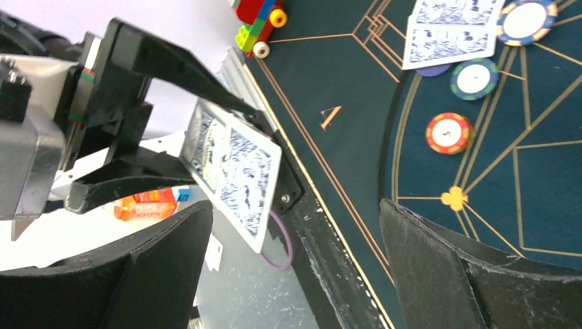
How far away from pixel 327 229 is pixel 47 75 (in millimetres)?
360

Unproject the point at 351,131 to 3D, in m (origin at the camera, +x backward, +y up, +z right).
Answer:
(-0.405, 0.051, 0.074)

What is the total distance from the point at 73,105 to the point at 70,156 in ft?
0.104

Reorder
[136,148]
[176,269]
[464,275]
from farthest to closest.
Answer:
[136,148]
[176,269]
[464,275]

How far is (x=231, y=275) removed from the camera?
0.627 m

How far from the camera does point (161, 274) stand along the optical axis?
3.66 inches

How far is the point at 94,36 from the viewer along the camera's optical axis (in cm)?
15.6

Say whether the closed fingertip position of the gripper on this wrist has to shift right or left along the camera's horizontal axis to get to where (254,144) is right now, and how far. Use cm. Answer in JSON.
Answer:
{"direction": "left", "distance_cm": 2.2}

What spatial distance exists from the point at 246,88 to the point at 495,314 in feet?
1.968

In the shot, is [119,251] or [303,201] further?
[303,201]

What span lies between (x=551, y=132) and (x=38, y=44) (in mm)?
373

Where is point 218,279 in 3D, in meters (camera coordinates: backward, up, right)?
(-0.673, -0.253, -0.177)

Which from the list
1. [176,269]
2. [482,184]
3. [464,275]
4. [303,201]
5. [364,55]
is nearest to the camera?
[464,275]

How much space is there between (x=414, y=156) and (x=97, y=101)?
29.7 cm

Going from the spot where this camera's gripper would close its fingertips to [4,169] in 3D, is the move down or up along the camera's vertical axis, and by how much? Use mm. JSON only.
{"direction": "up", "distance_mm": 26}

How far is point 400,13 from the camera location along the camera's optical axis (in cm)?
35.3

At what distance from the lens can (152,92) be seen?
653 mm

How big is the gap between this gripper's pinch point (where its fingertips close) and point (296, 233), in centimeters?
33.7

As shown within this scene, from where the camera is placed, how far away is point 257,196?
16.9 centimetres

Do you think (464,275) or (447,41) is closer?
(464,275)

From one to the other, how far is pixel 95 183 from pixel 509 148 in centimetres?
32.5

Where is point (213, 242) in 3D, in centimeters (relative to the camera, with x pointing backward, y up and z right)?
(-69.8, -17.5, -19.6)

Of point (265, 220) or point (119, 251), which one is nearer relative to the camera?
point (119, 251)

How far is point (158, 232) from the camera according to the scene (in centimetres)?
9.6

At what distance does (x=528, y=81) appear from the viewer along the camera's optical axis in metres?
0.256

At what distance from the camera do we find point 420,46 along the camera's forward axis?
1.060 ft

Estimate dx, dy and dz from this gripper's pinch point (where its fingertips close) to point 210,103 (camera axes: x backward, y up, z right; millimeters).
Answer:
(-69, 73, -61)
